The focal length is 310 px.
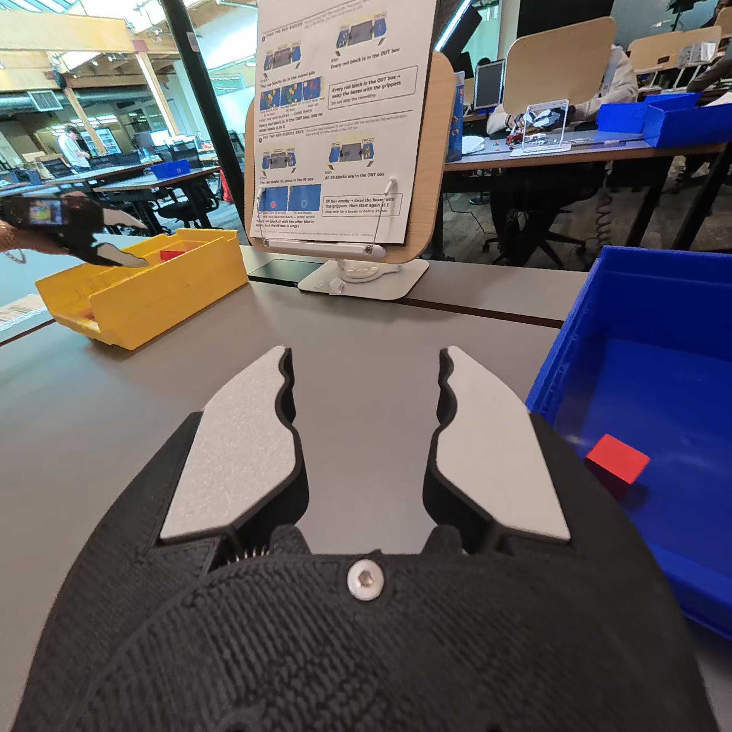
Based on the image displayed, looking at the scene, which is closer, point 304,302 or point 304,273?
point 304,302

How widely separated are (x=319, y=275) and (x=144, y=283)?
29.5cm

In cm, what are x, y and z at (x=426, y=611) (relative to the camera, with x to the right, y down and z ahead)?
(0.9, 3.7, 4.6)

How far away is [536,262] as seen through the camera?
2123 mm

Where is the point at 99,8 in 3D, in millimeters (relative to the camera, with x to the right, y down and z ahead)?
(-3985, -5354, 4595)

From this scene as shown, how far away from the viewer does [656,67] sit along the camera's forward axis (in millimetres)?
2481

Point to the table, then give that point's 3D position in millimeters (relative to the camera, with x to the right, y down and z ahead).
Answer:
(356,317), at (-15, -78, 488)

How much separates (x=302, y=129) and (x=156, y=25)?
7.621m

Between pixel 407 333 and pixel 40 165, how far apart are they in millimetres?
7315

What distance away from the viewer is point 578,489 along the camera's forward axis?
0.068m

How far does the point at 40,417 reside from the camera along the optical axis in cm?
40.1

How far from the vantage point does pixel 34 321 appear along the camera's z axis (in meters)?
0.652

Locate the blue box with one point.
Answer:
(586, 344)

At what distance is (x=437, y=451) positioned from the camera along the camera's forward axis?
3.06 inches

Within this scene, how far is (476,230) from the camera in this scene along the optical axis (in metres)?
2.806

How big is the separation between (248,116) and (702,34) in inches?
162.29

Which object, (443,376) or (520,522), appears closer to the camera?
(520,522)

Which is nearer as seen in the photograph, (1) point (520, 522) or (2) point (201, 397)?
(1) point (520, 522)

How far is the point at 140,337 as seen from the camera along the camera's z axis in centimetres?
50.3
